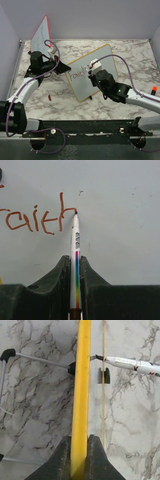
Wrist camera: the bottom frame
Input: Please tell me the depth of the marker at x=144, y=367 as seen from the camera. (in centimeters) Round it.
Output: 23
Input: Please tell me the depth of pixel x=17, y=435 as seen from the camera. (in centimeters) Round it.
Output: 37
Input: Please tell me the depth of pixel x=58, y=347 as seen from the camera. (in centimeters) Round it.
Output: 47
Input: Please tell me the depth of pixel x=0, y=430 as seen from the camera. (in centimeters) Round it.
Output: 36
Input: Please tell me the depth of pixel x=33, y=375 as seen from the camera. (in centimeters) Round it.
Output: 42
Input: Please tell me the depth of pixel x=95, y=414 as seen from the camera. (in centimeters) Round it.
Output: 45
